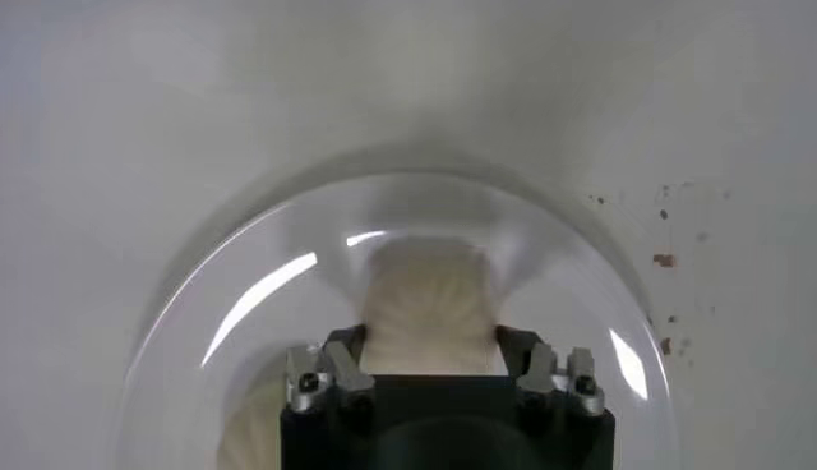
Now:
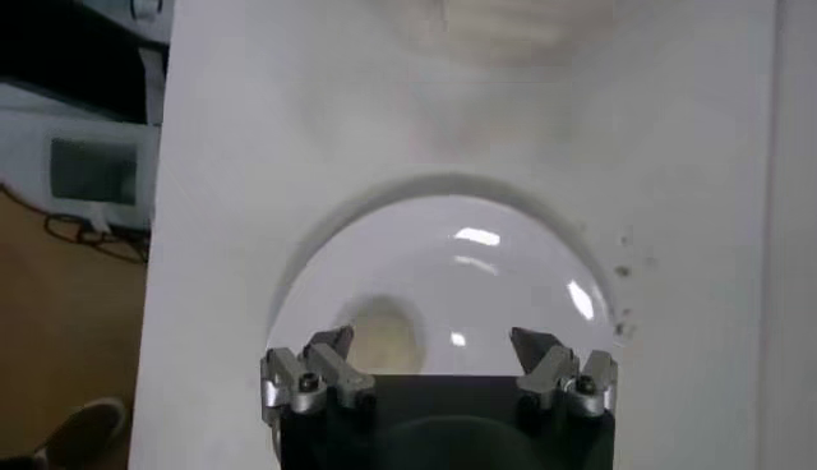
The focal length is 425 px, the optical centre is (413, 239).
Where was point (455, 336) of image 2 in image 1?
hidden
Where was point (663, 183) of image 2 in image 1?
[709, 121]
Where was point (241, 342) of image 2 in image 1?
[90, 439]
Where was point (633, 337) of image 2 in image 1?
[685, 354]
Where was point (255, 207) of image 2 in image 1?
[85, 227]
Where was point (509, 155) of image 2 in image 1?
[476, 102]
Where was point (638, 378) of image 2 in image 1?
[698, 412]
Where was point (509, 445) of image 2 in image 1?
on the gripper
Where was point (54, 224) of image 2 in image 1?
out of view
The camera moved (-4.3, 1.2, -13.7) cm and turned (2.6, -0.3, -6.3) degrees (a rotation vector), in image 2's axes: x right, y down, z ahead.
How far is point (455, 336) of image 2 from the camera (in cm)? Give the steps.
In image 1: hidden, so can't triangulate
Estimated depth ~ 38.8 cm
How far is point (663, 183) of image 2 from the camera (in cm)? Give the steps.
In image 1: (709, 121)
Lens distortion: small
With the camera's turn undone = (709, 121) rotated by (-2.6, 0.3, 6.3) degrees = (719, 174)
Disparity in x = 719 - 663 = 56 px
Pixels from centre = 719 - 413 = 306 px
Depth = (focal length * move right - pixels from centre * move ahead) / disparity = (425 * (-4.3) - 306 * (-13.7)) / 56 = (-1827.5 - (-4192.2)) / 56 = 2364.7 / 56 = 42.2 cm
